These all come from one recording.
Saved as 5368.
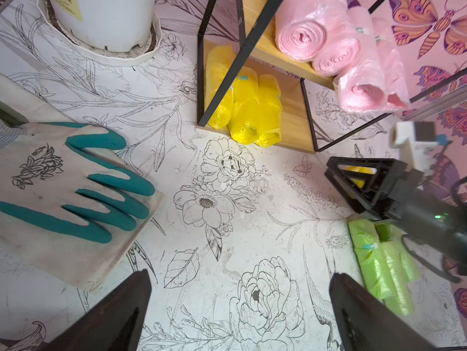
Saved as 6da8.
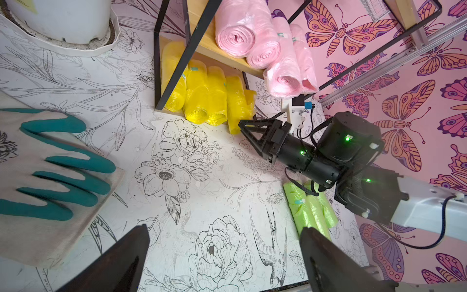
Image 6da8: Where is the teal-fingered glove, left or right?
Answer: Left.
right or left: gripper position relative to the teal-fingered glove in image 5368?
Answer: Right.
